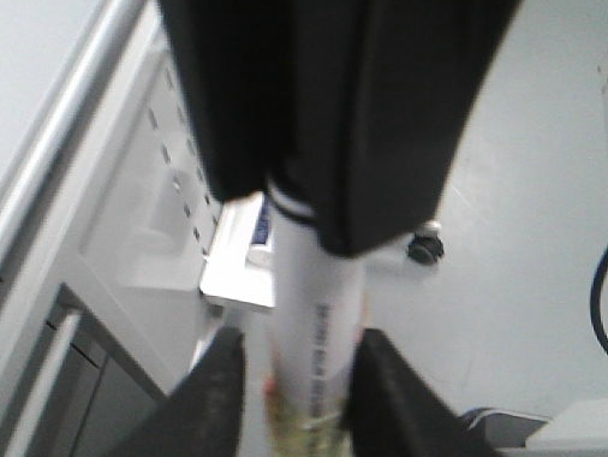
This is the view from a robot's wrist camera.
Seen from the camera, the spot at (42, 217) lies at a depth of 31 cm.
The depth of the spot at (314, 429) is 11 cm.
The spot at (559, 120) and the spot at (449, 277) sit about 48 cm from each other.
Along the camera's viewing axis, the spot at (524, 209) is 125 cm out.
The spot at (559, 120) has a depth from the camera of 136 cm.
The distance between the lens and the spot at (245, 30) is 7 cm.
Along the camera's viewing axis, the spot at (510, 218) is 124 cm out.
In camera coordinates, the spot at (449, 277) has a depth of 118 cm.
